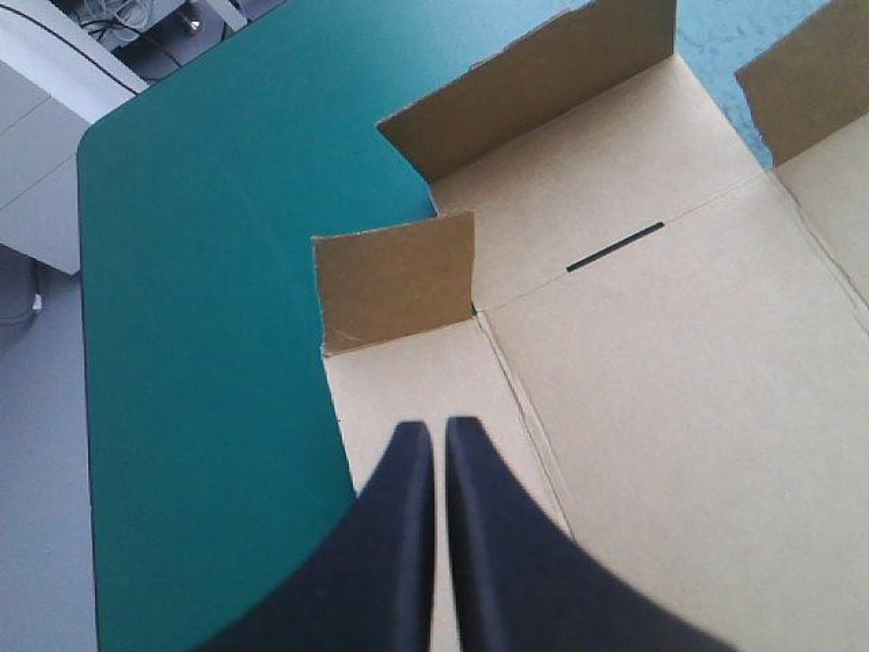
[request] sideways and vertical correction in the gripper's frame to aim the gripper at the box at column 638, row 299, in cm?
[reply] right 12.0 cm, then down 6.7 cm
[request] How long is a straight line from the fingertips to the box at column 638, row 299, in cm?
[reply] approx. 28.8 cm
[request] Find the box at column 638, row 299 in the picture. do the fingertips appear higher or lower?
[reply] lower
